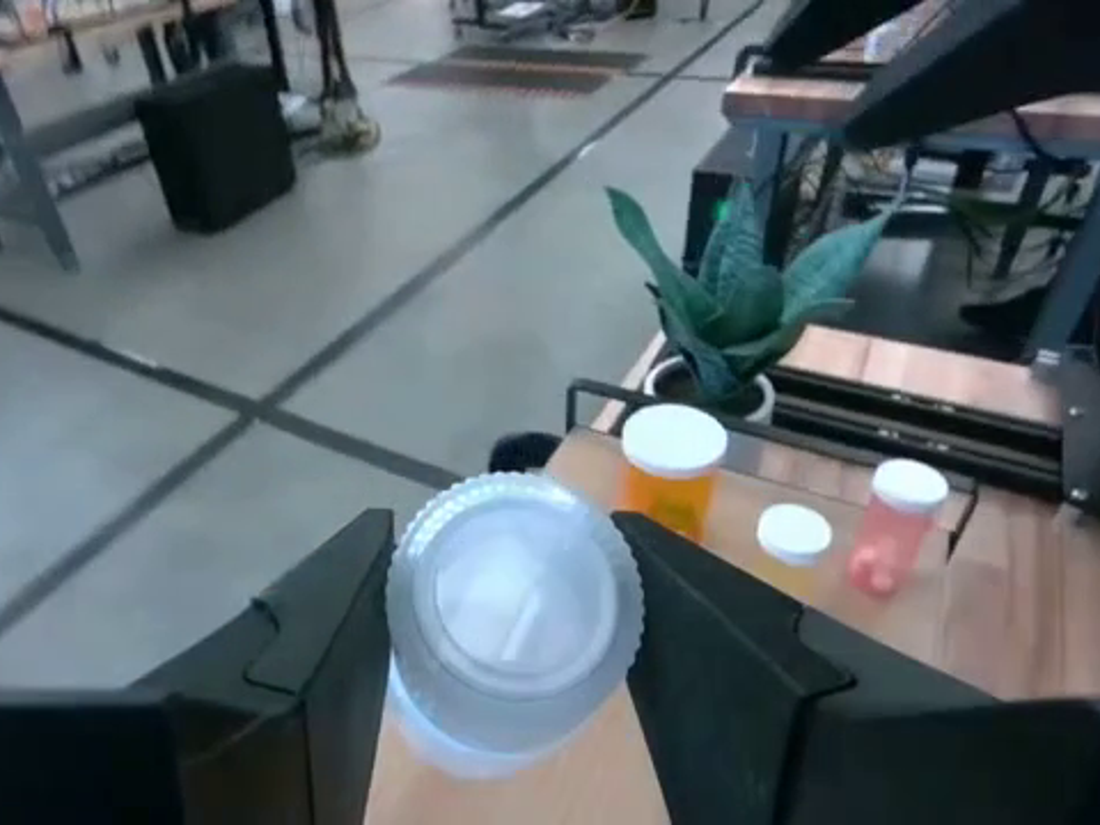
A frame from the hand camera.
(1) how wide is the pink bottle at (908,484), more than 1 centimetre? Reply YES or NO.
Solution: YES
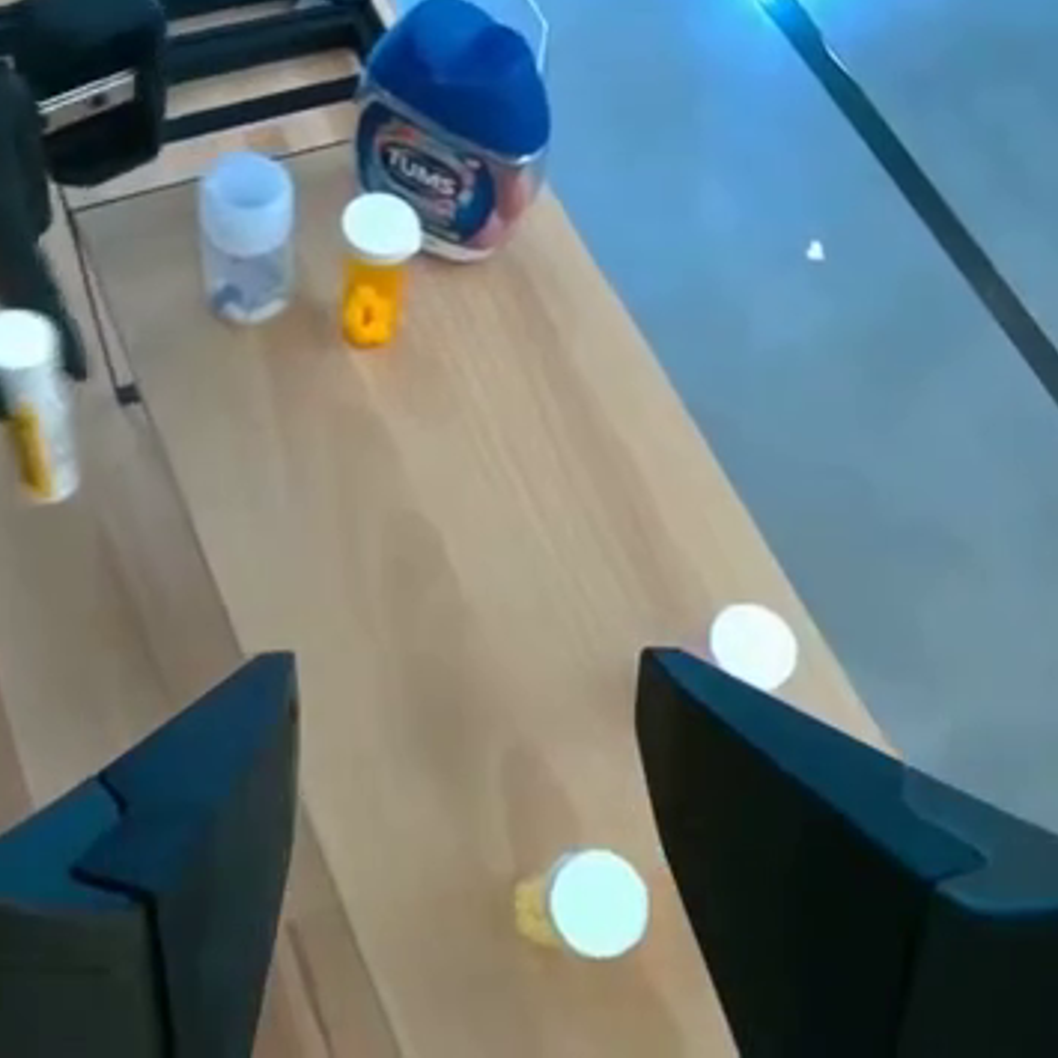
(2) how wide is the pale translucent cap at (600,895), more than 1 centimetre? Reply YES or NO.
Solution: YES
